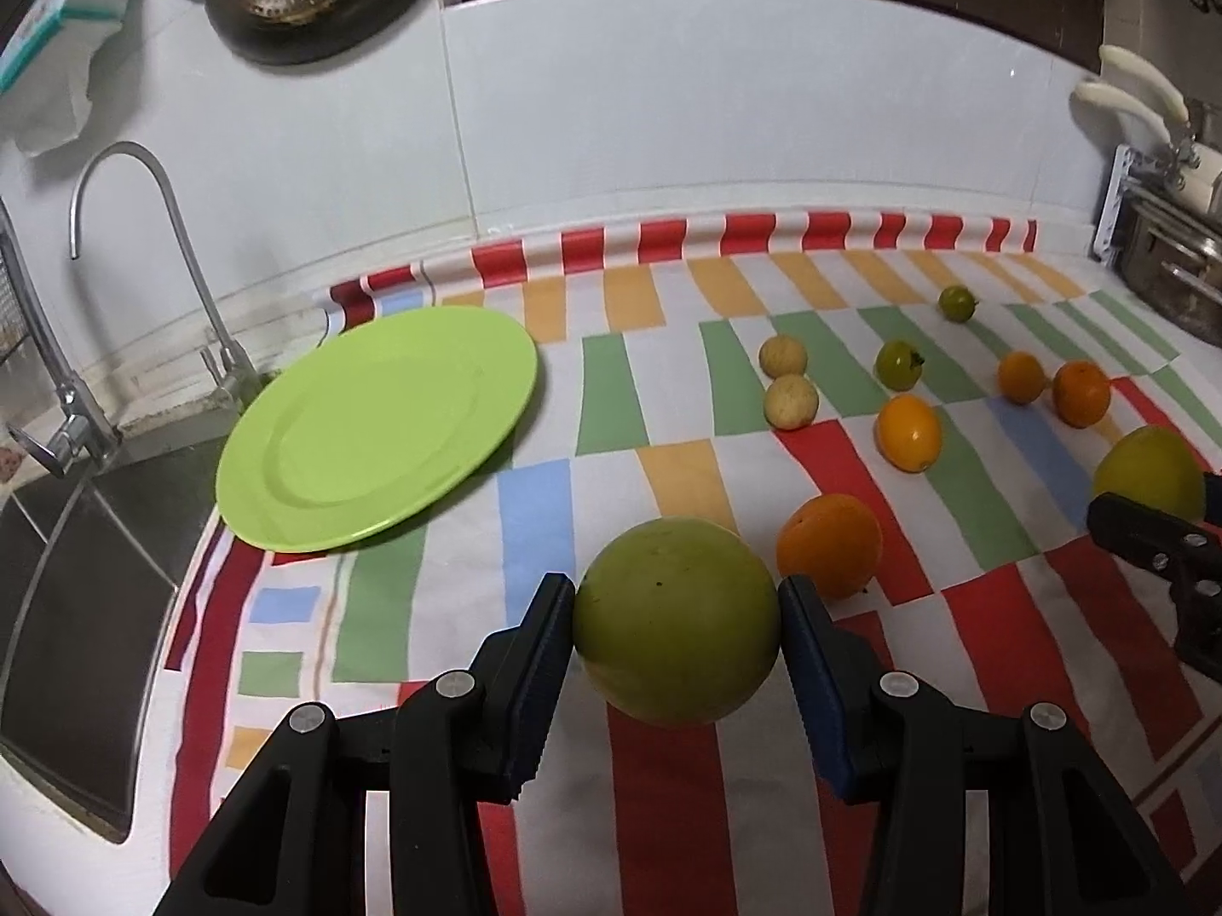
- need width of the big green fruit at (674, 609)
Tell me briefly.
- roughly 43 mm
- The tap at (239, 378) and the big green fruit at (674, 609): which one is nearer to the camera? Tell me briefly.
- That would be the big green fruit.
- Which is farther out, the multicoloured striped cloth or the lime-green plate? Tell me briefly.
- The farther one is the lime-green plate.
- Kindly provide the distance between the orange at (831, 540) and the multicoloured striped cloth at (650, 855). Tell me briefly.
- Estimated: 122 mm.
